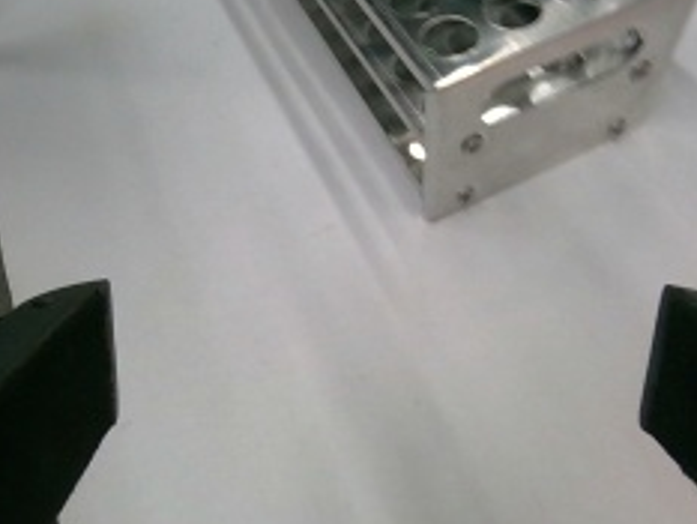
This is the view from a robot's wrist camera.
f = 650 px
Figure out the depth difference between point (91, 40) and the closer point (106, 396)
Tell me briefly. Around 24.6 cm deeper.
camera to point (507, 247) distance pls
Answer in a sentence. The camera is 25.7 cm from point (507, 247).
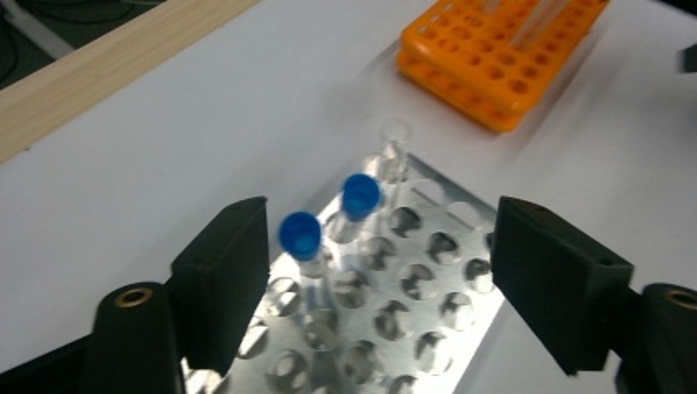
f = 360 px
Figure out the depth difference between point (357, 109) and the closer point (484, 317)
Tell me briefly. Around 14.9 cm deeper.
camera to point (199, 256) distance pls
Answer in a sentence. The camera is 6.9 cm from point (199, 256).
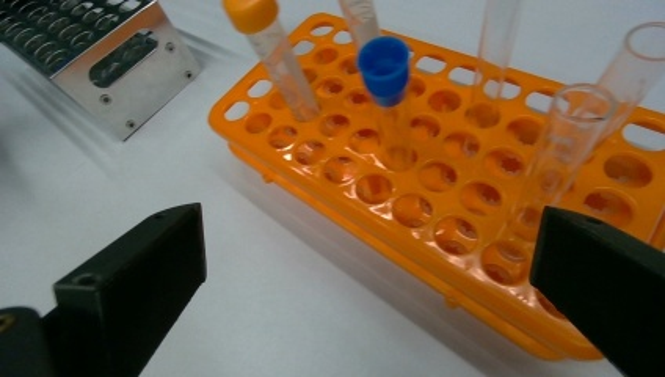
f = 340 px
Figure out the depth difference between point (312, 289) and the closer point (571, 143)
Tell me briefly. Around 9.1 cm deeper.
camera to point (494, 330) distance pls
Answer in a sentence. The camera is 17.0 cm from point (494, 330).
